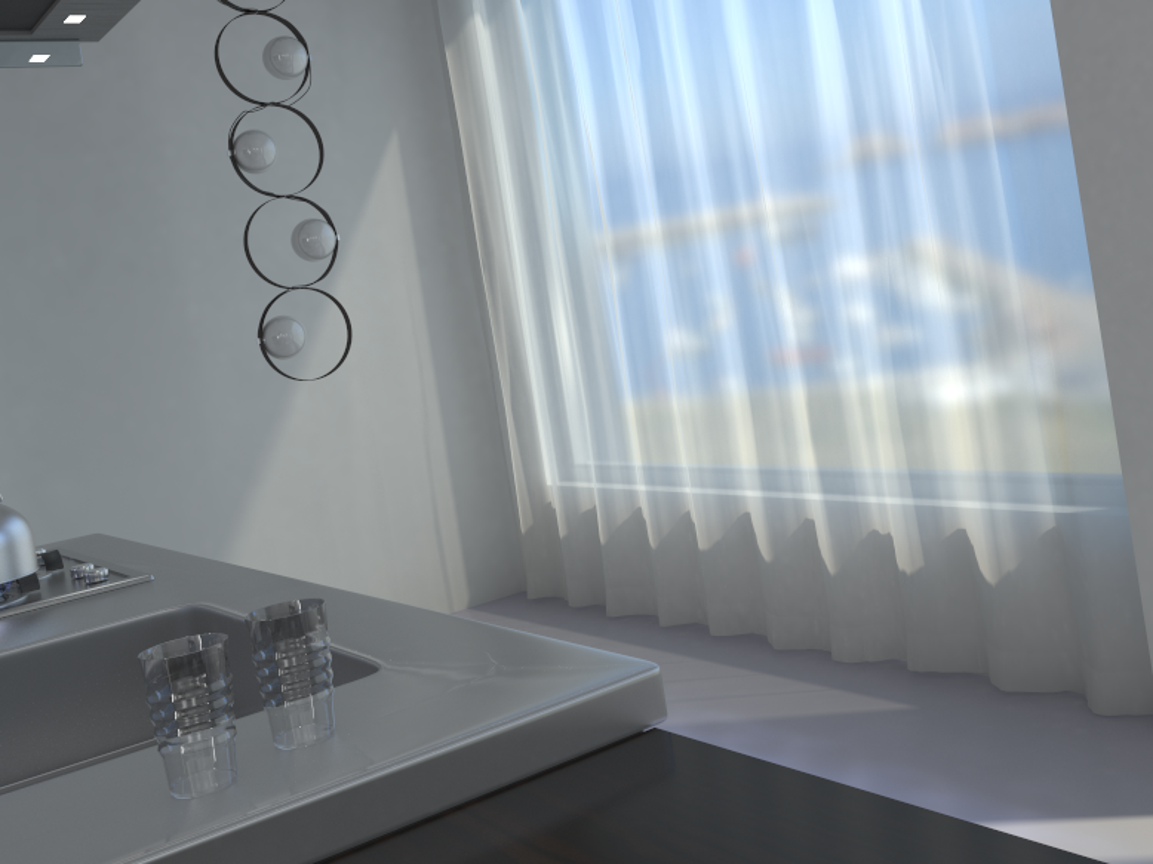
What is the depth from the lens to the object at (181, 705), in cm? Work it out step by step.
Opposite edges: (180, 637), (210, 793)
Real span parallel to the image plane ≈ 13.3 cm
Span in the image = √((210 − 180)² + (793 − 637)²) = 159 px
Focal length ≈ 1310 px
Distance from the camera = focal length × real span ÷ span in the image = 1310 × 13.3 ÷ 159 = 109.6 cm
